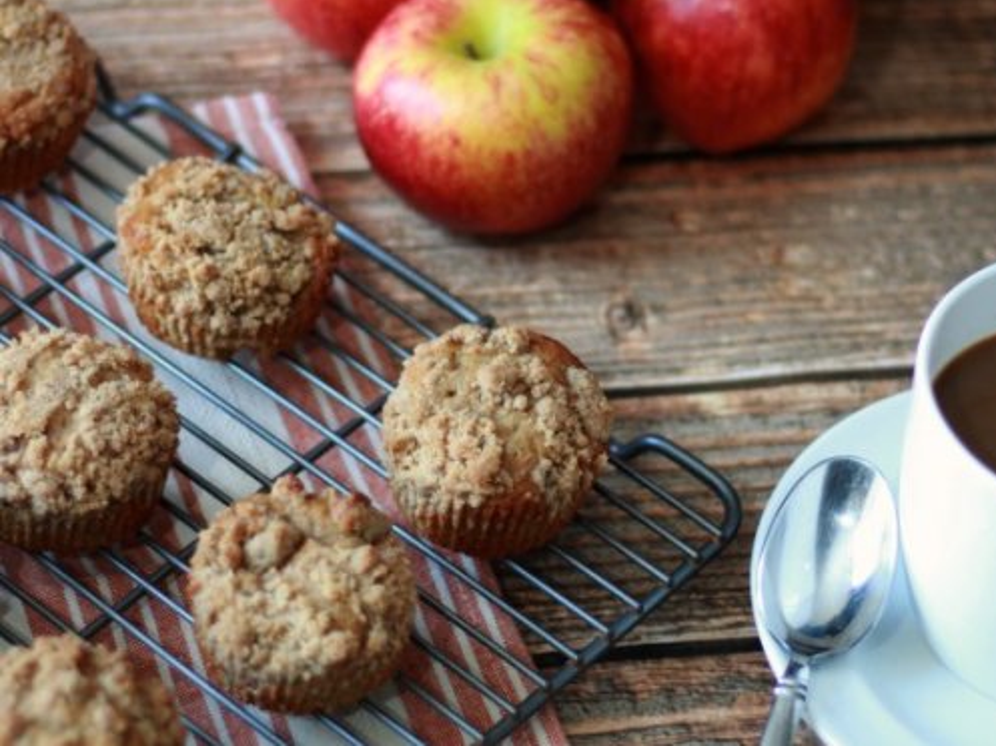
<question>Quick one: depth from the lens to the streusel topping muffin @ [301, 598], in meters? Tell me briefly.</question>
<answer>The depth of the streusel topping muffin @ [301, 598] is 0.712 meters.</answer>
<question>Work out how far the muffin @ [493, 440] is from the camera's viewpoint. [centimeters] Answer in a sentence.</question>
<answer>Looking through the camera, the muffin @ [493, 440] is about 74.7 centimeters away.</answer>
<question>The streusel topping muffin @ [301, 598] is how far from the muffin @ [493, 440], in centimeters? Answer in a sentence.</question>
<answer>From the muffin @ [493, 440] to the streusel topping muffin @ [301, 598] it is 7.1 centimeters.</answer>
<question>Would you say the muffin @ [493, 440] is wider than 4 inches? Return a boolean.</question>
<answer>False</answer>
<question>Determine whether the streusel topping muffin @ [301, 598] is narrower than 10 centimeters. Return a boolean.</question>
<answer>True</answer>
